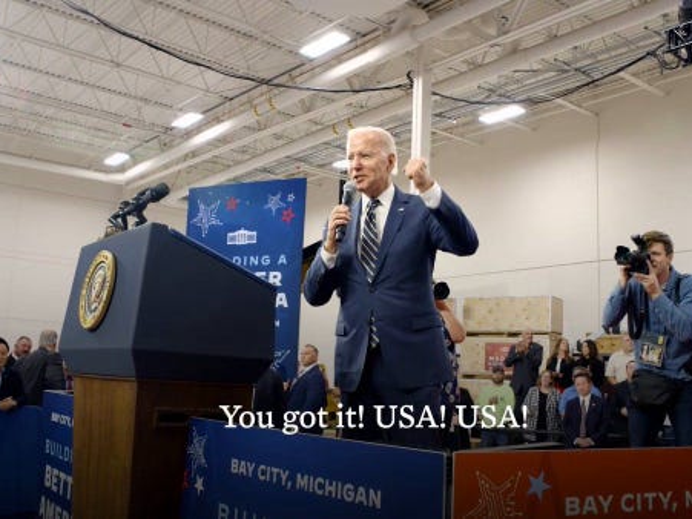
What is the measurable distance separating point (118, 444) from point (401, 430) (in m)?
0.79

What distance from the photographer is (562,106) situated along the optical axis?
12719mm

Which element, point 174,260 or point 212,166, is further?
point 212,166

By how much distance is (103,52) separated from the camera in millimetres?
11976

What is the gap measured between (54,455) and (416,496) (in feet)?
6.53

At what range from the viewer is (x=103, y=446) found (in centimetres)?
214

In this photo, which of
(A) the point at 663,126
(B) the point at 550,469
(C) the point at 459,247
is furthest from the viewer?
(A) the point at 663,126

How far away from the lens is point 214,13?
1021cm

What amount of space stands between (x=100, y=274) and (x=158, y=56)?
33.6 ft

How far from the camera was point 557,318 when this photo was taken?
11926mm

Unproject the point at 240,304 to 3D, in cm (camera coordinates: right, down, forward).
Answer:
(-33, 14, 228)

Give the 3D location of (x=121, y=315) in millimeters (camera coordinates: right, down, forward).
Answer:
(-638, 160, 2101)

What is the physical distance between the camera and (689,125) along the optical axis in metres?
11.0

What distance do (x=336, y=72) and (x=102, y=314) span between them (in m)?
8.91

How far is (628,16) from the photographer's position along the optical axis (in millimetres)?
8169

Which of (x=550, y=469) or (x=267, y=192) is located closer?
(x=550, y=469)

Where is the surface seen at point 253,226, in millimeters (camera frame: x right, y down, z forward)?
(-694, -249, 5528)

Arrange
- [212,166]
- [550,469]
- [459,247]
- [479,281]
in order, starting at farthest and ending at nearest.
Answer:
[212,166] → [479,281] → [459,247] → [550,469]

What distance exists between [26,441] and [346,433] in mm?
3210

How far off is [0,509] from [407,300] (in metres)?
3.23

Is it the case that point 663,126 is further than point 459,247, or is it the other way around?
point 663,126

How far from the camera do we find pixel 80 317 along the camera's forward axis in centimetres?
241

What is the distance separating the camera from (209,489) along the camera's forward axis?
1958 mm
